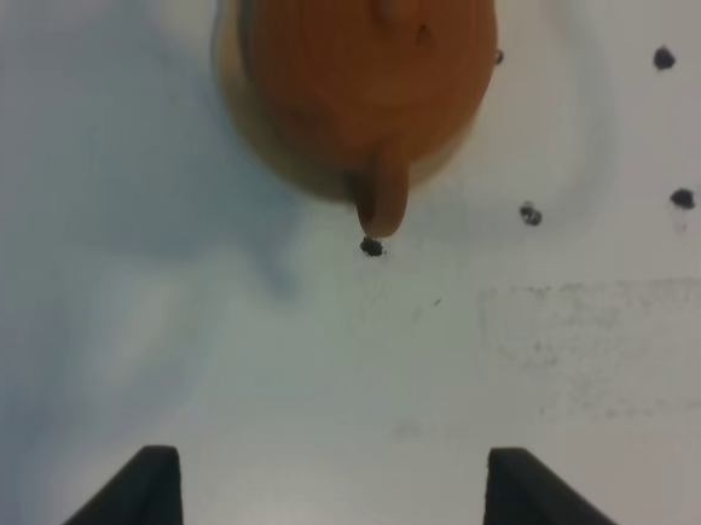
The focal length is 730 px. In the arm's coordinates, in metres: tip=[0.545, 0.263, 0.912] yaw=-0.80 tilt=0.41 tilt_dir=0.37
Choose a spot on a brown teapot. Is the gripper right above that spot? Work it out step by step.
Brown teapot: at (369, 85)
Where the gripper would land: (255, 356)
Error right in the picture ≈ 0.031 m
Error up in the picture ≈ 0.092 m
Picture right, in the arm's axes = (cos(yaw), sin(yaw)) = (cos(-0.80), sin(-0.80)) = (0.697, -0.717)
Picture up, in the arm's axes = (-sin(yaw), cos(yaw)) = (0.717, 0.697)
Move = error right * picture right + error up * picture up = 0.031 * (0.697, -0.717) + 0.092 * (0.717, 0.697) = (0.088, 0.042) m
Target = tip + move = (0.545, 0.263) + (0.088, 0.042) = (0.633, 0.305) m
Distance to move = sqrt(0.088^2 + 0.042^2) = 0.098 m
Lined up (within 0.02 m)? 0.098 >= 0.02, so no
